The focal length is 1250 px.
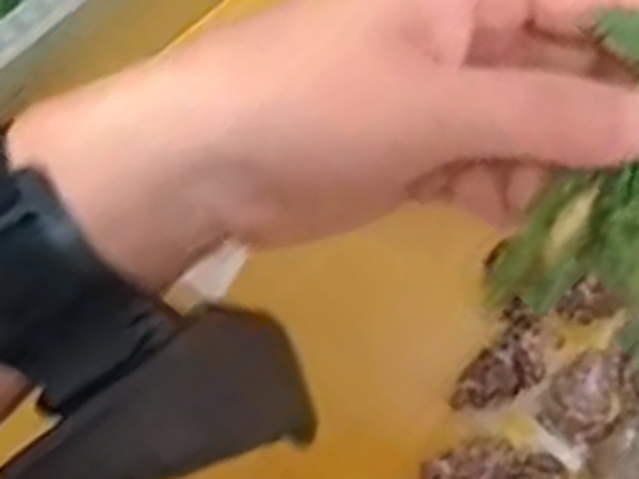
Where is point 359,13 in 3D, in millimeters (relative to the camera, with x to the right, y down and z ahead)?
(8, -47, 265)

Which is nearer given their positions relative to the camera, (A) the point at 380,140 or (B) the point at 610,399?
(A) the point at 380,140

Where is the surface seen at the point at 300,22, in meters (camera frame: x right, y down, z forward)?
(-0.004, -0.046, 0.268)

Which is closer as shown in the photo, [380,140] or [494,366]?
[380,140]

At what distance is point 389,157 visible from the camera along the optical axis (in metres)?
0.27

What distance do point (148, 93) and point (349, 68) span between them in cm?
4.4

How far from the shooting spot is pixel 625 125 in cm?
26.2

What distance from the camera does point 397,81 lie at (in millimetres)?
264

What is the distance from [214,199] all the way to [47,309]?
0.151 ft

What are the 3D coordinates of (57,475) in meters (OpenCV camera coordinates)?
(-0.063, 0.057, 0.301)

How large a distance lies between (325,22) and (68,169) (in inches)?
2.56

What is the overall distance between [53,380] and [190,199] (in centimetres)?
5.5

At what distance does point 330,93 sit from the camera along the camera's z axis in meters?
0.27

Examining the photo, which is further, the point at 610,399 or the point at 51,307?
the point at 610,399

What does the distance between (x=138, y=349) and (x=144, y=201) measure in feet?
0.12

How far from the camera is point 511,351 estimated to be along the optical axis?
437mm

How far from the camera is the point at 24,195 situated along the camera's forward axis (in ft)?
0.91

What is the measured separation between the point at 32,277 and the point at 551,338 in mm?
222

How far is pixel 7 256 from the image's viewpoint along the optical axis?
279mm

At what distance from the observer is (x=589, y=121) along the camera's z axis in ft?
0.86

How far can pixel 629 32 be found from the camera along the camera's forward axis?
271mm
